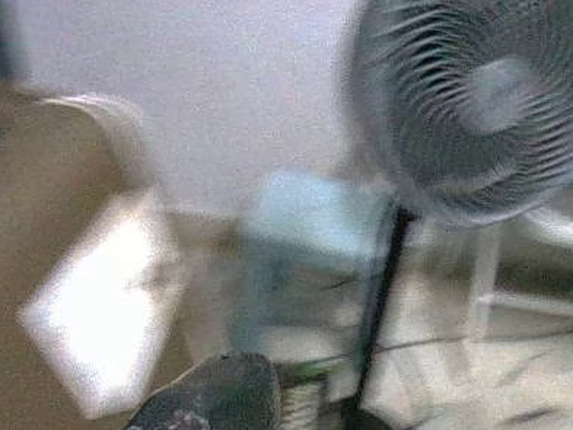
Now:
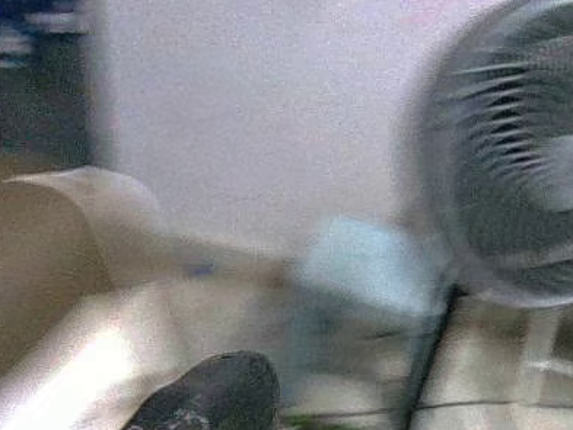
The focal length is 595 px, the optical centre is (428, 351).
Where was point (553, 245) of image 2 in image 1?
[482, 169]
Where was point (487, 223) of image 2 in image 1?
[422, 150]
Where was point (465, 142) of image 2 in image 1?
[395, 77]
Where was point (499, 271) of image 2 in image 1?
[437, 194]
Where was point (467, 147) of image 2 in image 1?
[397, 83]
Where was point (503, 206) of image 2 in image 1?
[435, 133]
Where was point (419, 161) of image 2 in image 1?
[355, 95]
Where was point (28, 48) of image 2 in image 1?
out of view
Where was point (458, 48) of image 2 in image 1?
out of view
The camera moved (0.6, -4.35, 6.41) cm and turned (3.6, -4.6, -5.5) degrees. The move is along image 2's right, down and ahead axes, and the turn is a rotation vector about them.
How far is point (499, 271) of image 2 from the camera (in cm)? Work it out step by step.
Same point in image 1: (437, 194)
Lens distortion: small
Corrected for the turn = (437, 194) rotated by (-3.6, 4.6, 5.5) degrees = (498, 236)
Disparity in y = 236 − 271 = -35 px
Pixels from centre = 236 − 351 = -115 px
Depth = (focal length × move down − pixels from centre × move ahead) ÷ disparity = (595 × (-4.35) − (-115) × 6.41) ÷ (-35) = (-2588.25 − (-737.15)) ÷ (-35) = -1851.1 ÷ (-35) = 52.9 cm
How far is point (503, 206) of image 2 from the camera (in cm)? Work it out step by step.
Same point in image 1: (435, 133)
Lens distortion: small
Corrected for the turn = (435, 133) rotated by (-3.6, 4.6, 5.5) degrees = (501, 177)
Disparity in y = 177 − 206 = -29 px
Pixels from centre = 177 − 351 = -174 px
Depth = (focal length × move down − pixels from centre × move ahead) ÷ disparity = (595 × (-4.35) − (-174) × 6.41) ÷ (-29) = (-2588.25 − (-1115.34)) ÷ (-29) = -1472.91 ÷ (-29) = 50.8 cm
